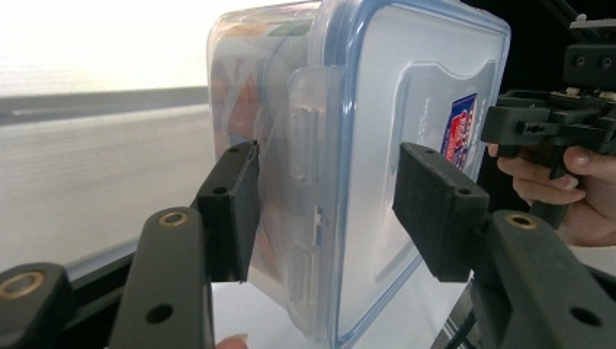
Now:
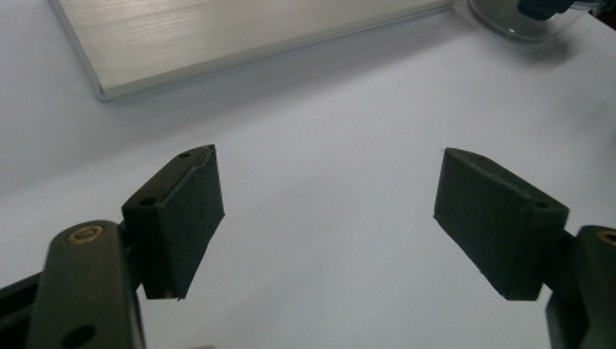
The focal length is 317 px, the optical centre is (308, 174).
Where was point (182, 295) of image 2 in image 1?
on the gripper
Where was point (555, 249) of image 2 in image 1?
on the gripper
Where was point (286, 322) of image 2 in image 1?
out of view
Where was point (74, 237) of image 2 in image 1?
on the gripper
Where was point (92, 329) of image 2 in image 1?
on the gripper
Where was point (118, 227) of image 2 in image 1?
on the gripper
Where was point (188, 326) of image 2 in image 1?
out of view
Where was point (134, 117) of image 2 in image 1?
out of view
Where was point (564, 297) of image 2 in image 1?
on the gripper
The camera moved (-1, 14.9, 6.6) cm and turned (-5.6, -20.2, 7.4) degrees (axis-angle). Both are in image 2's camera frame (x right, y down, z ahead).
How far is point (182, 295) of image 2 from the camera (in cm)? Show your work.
Match in image 1: it moves with the camera, so can't triangulate
Depth by eye ~ 8.0 cm
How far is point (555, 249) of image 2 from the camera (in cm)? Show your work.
Match in image 1: it moves with the camera, so can't triangulate
Depth by eye ~ 7.2 cm
